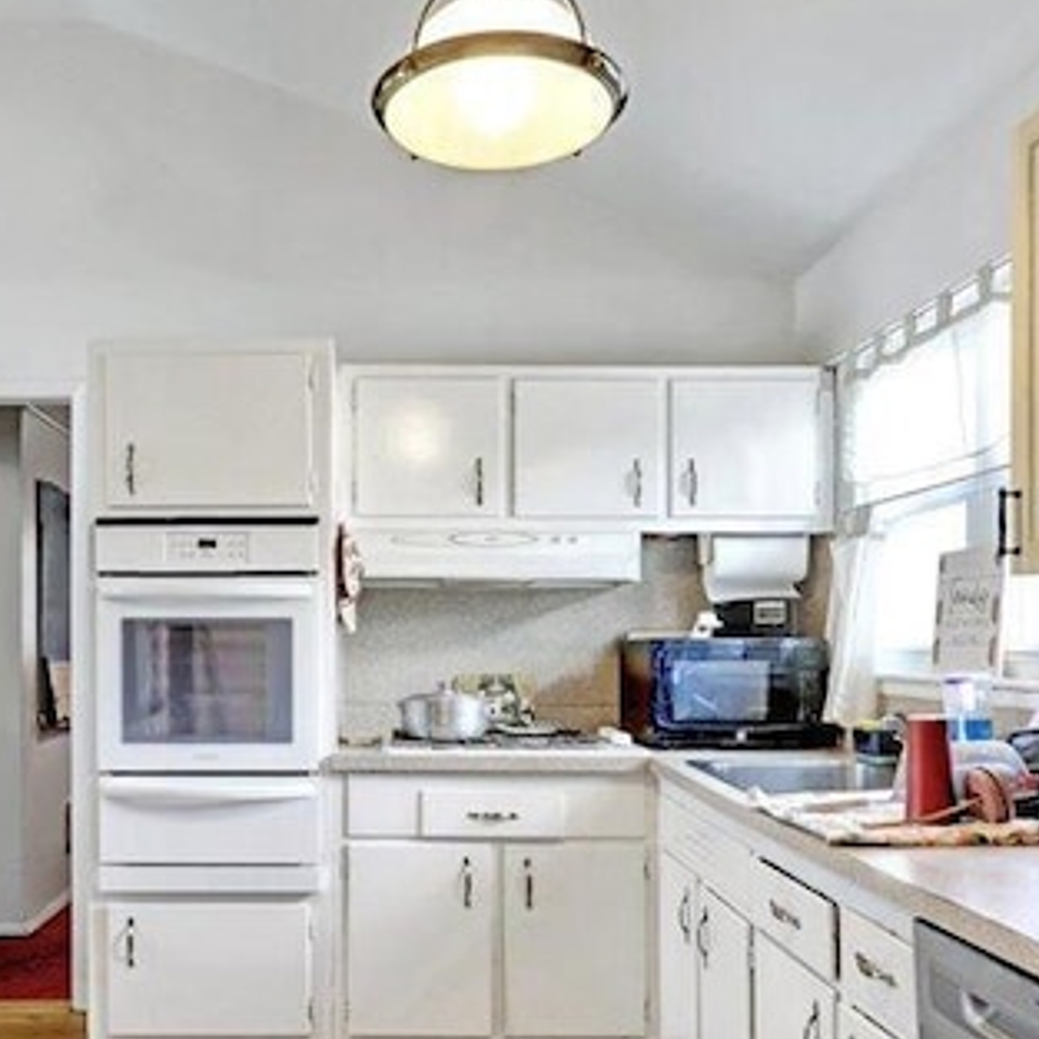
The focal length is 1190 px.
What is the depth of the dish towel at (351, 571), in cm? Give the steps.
Edge pixels: (348, 526), (348, 634)
Real size ≈ 32.7 cm
Size in pixels = 634 - 526 = 108 px
Depth = focal length · real size / size in pixels = 1190 · 32.7 / 108 = 360.3 cm
